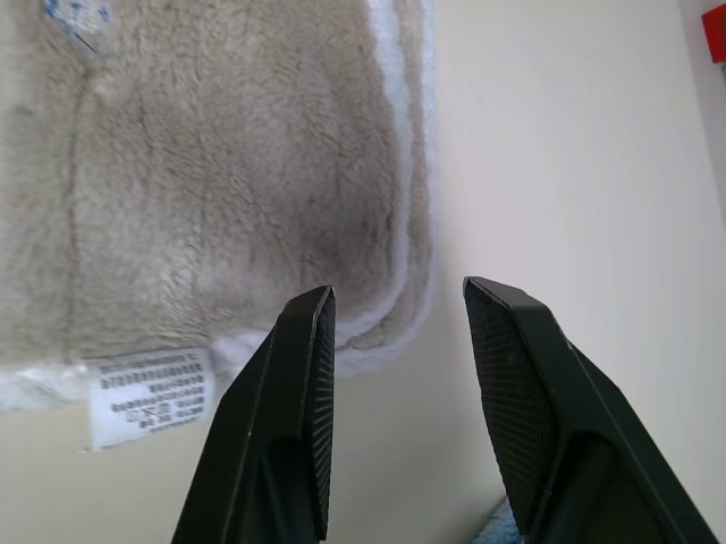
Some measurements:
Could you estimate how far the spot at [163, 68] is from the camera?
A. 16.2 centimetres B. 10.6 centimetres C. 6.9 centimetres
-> B
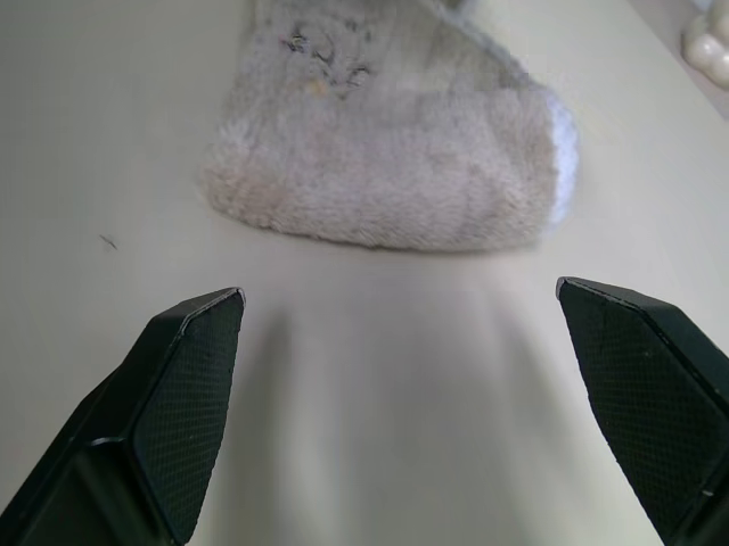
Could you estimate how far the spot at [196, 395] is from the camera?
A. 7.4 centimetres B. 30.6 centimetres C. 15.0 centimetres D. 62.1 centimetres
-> A
